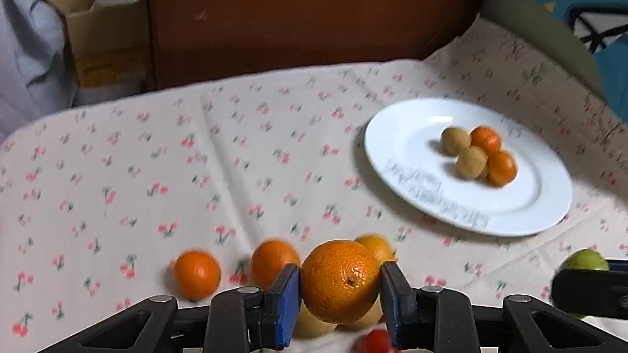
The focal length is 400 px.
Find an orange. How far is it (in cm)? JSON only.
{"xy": [338, 274], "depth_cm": 13.7}
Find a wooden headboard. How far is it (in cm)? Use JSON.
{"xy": [233, 4], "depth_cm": 43.2}
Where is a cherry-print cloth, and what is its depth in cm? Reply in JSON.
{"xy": [95, 195], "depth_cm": 27.8}
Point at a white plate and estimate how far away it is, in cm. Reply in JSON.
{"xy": [401, 140], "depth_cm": 37.9}
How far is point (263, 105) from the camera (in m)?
0.404
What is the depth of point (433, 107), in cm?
42.8
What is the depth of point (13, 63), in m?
0.404
